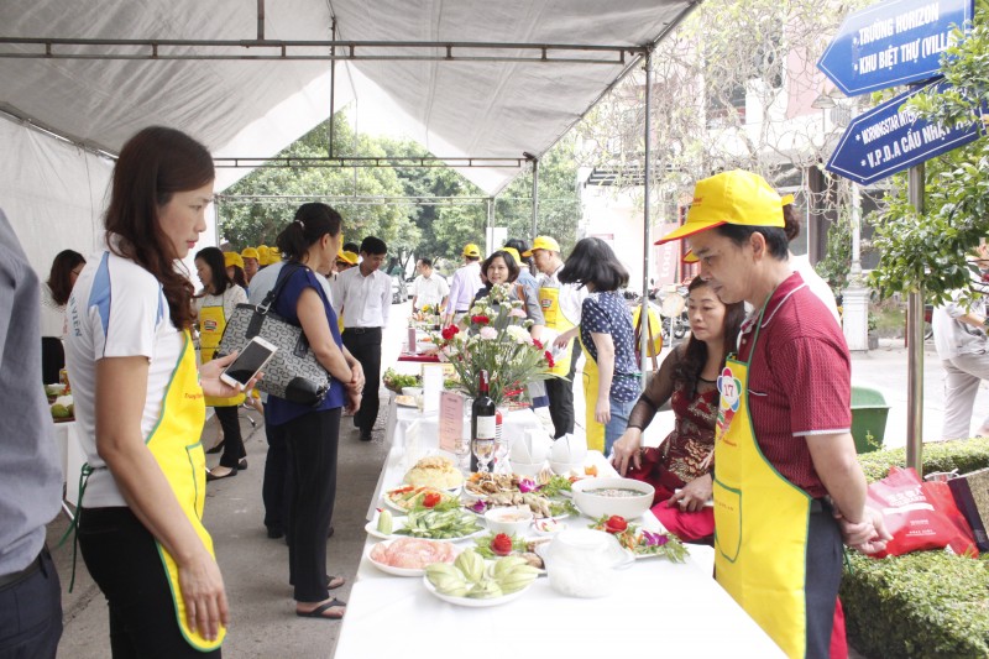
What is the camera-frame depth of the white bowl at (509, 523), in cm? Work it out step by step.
Edges: (485, 521), (533, 518)
Physical span across the view: about 13.7 cm
Span in the image = sqrt((533 - 485)^2 + (521 - 518)^2) = 48 px
Focal length: about 740 px
Distance = focal length * physical span / span in the image = 740 * 13.7 / 48 = 211.2 cm
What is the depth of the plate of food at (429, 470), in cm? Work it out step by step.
Edges: (406, 472), (463, 480)
Physical span across the view: about 19.3 cm
Span in the image = sqrt((463 - 406)^2 + (480 - 472)^2) = 58 px
Distance = focal length * physical span / span in the image = 740 * 19.3 / 58 = 246.2 cm
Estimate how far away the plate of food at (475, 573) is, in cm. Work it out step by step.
Edges: (424, 570), (529, 587)
Physical span across the view: about 23.9 cm
Span in the image = sqrt((529 - 424)^2 + (587 - 570)^2) = 106 px
Distance = focal length * physical span / span in the image = 740 * 23.9 / 106 = 166.8 cm
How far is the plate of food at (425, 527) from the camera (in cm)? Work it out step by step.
Edges: (364, 526), (484, 526)
Physical span across the view: about 33.4 cm
Span in the image = 484 - 364 = 120 px
Distance = focal length * physical span / span in the image = 740 * 33.4 / 120 = 206.0 cm
